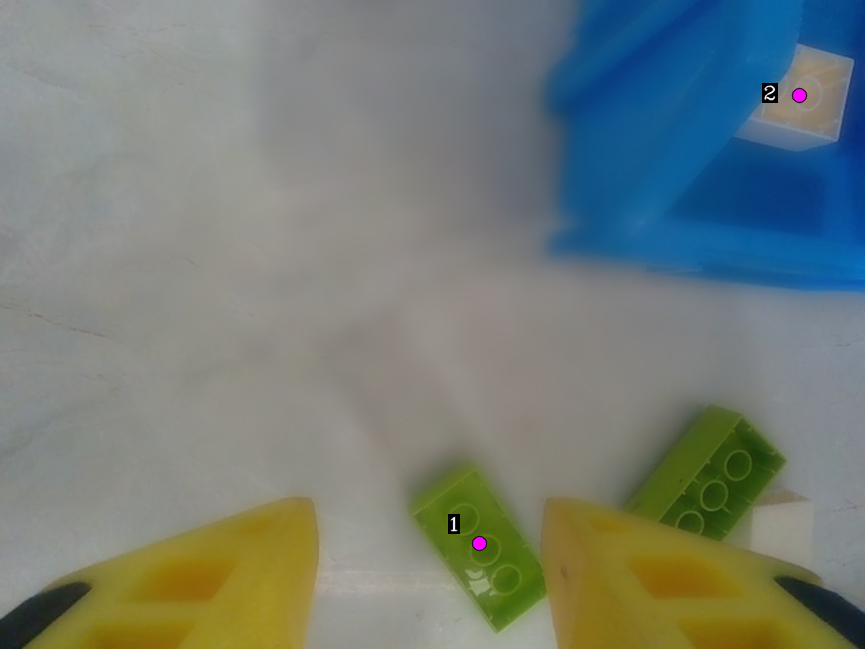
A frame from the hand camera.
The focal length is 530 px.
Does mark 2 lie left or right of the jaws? Confirmed: right.
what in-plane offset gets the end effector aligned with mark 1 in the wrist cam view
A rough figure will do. Approximately 1 inch to the right and 4 inches down.
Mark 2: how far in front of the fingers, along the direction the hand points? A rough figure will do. 6 inches more.
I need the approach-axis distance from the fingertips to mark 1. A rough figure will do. Around 3 inches to go.
